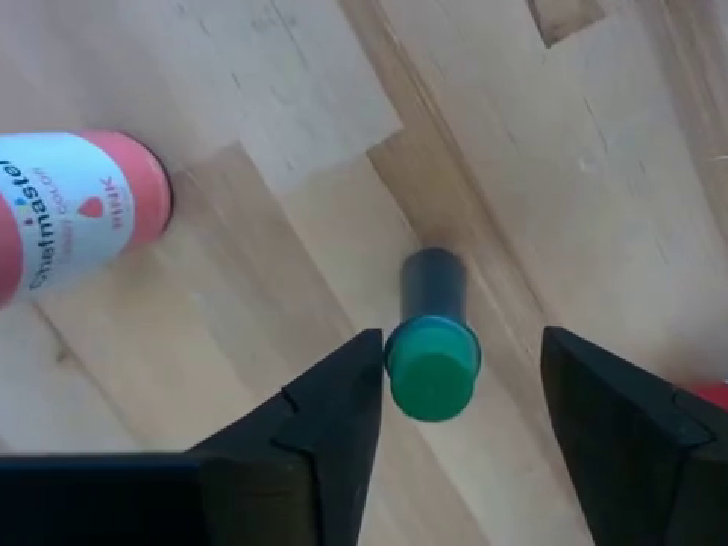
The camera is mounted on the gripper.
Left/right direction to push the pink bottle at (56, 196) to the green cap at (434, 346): right.
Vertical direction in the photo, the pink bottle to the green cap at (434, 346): down.
